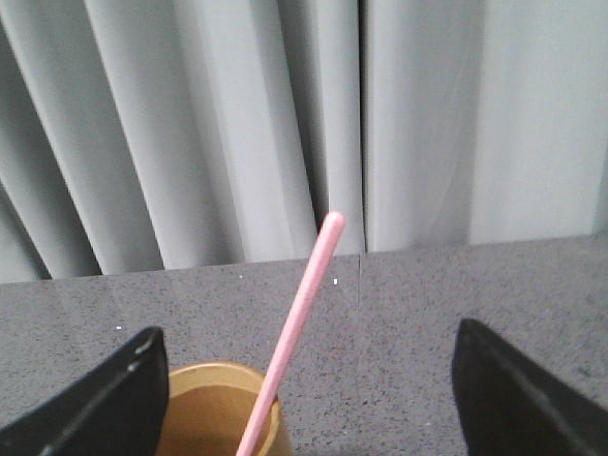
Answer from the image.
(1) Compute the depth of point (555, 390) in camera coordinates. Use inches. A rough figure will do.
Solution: 3
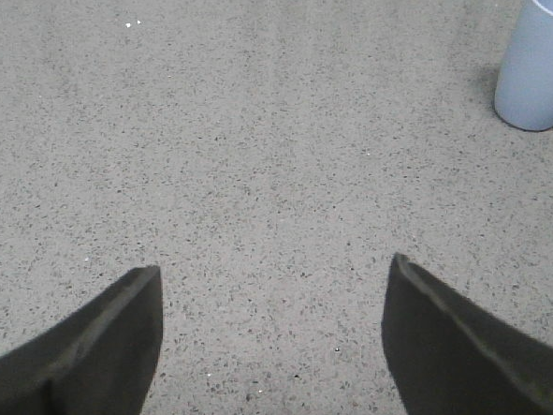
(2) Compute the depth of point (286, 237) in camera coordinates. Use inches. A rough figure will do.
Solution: 13
